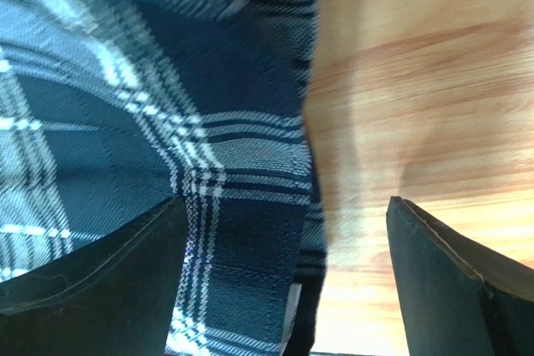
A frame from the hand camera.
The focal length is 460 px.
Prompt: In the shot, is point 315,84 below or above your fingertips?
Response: Above.

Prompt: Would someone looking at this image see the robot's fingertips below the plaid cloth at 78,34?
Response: Yep.

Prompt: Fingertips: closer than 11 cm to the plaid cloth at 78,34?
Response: Yep.

